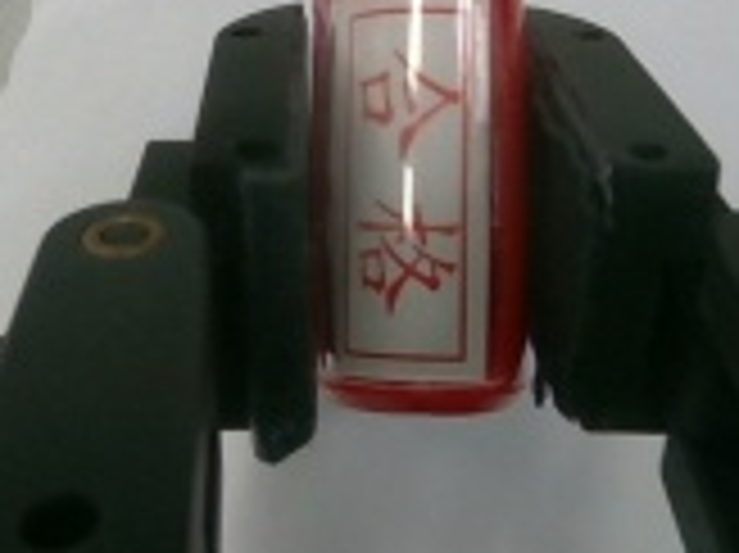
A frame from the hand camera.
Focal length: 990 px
Q: What's the camera's distance to point <351, 432>? Roughly is fine. Tell me briefly.
A: The estimated depth of point <351, 432> from the camera is 14 centimeters.
Q: Tell me whether point <97, 11> is closer to the camera than point <550, 301>. (Y/N)
A: N
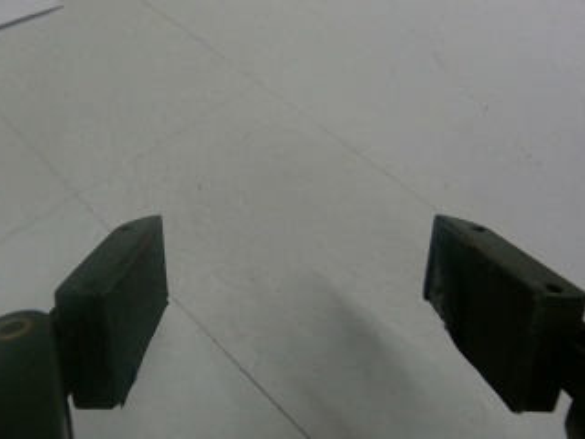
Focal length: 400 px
Q: What's the camera's distance to point <408, 26>? Roughly is fine. Tell me briefly.
A: The estimated depth of point <408, 26> from the camera is 22 centimeters.
Q: Tell me whether point <483, 19> is closer to the camera than point <196, 213>. (Y/N)
A: N
